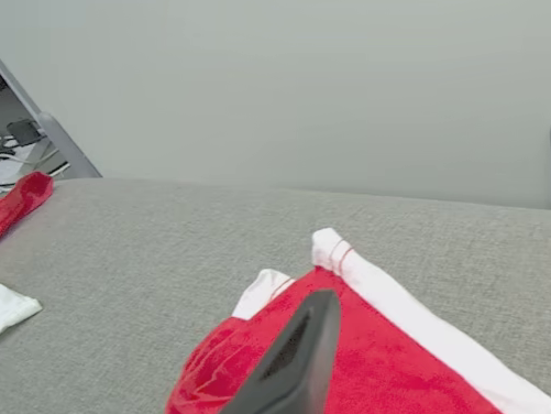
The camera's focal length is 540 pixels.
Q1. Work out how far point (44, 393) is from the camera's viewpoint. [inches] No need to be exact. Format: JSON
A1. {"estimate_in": 14}

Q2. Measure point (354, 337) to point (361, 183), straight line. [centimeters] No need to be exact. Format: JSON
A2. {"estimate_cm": 65}

